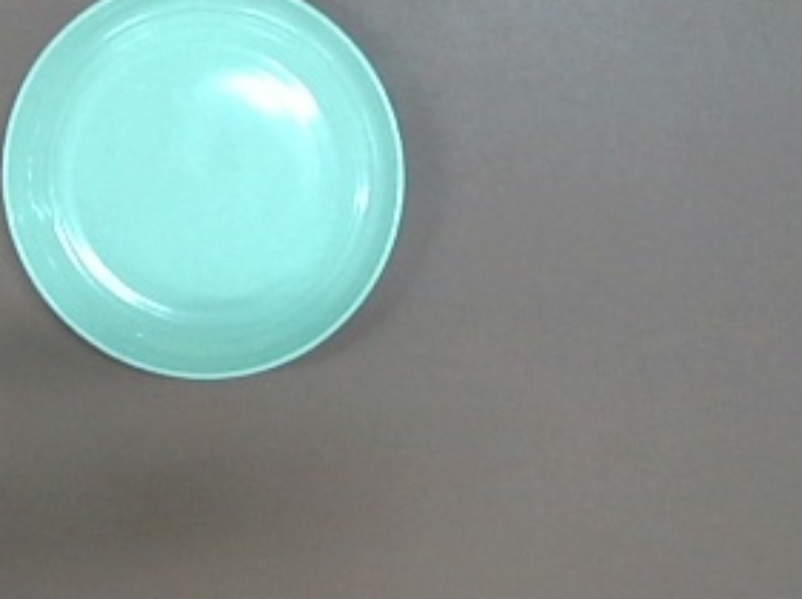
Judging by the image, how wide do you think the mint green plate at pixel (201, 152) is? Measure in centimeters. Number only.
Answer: 19.8
